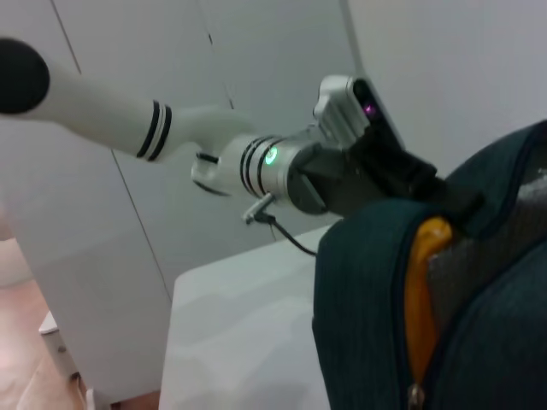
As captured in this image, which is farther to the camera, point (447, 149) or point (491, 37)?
point (447, 149)

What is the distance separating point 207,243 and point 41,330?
2.659 feet

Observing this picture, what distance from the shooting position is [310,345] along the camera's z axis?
0.486 m

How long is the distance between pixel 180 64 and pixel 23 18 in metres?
0.439

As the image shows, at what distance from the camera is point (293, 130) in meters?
1.499

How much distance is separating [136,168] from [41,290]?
0.511 meters

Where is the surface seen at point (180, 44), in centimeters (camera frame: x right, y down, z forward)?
(-27.3, -45.1, 144.6)

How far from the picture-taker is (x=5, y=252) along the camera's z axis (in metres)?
3.921

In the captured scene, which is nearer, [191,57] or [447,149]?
[447,149]

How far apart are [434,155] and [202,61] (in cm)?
70.9

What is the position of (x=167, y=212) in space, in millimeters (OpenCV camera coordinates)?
(-342, 16, 1581)

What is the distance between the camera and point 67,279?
5.397 ft

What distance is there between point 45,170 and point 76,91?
1218 mm

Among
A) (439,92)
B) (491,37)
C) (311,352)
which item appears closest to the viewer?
(311,352)

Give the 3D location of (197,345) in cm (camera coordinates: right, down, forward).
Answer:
(-8.5, 14.5, 54.2)

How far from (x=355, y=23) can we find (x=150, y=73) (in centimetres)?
58.1

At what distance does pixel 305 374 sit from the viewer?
44.5 cm

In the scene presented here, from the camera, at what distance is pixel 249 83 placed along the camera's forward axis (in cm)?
147.0

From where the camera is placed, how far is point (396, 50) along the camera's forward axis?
45.41 inches

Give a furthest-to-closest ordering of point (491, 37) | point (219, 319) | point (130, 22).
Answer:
point (130, 22) > point (491, 37) > point (219, 319)

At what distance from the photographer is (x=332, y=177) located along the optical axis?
1.127ft

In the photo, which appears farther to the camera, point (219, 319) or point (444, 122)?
point (444, 122)

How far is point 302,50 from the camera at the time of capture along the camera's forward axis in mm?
1445
